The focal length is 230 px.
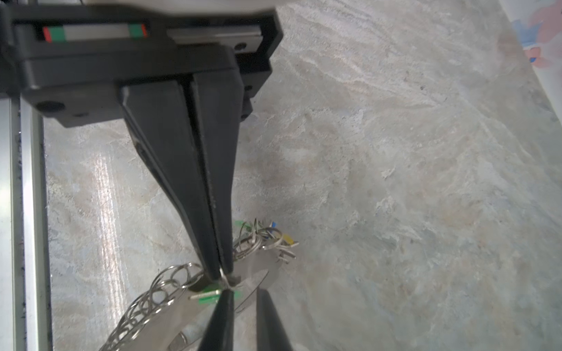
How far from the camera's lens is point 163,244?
0.721ft

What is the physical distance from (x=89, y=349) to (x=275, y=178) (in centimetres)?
23.1

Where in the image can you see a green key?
(209,294)

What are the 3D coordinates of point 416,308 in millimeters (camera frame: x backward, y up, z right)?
(-290, -138, 147)

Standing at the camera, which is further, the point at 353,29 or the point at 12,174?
the point at 353,29

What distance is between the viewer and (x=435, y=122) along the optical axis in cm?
35.8

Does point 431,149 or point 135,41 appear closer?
point 135,41

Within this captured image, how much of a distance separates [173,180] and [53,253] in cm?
21.3

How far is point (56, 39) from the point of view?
63 mm

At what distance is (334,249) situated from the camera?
0.901 ft

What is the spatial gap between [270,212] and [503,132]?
36.8 cm

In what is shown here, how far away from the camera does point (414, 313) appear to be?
28.8 centimetres

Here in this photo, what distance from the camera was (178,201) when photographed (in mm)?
87

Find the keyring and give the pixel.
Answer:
[161,321]

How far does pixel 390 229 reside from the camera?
0.301 m

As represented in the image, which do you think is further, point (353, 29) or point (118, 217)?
point (353, 29)

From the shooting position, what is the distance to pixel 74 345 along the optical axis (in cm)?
18.2

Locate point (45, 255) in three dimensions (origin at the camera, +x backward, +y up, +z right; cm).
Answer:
(-18.9, -7.1, -22.1)

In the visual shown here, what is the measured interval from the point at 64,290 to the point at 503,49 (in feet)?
2.194
